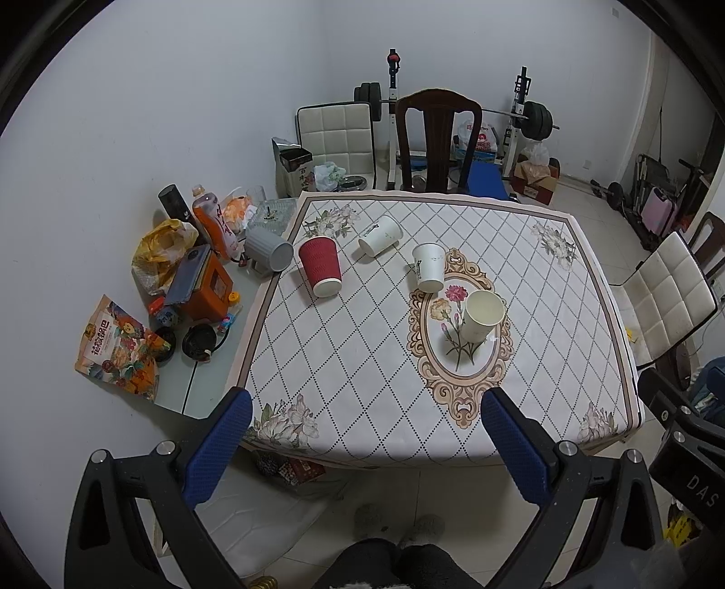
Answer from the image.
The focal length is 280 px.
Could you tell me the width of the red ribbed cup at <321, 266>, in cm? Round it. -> 7
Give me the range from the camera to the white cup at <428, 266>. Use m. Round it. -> 0.54
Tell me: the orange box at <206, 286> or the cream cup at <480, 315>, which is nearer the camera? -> cream cup
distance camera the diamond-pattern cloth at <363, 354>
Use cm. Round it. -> 51
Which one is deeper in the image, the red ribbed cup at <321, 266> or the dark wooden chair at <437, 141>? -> dark wooden chair
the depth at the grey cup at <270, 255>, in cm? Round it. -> 58
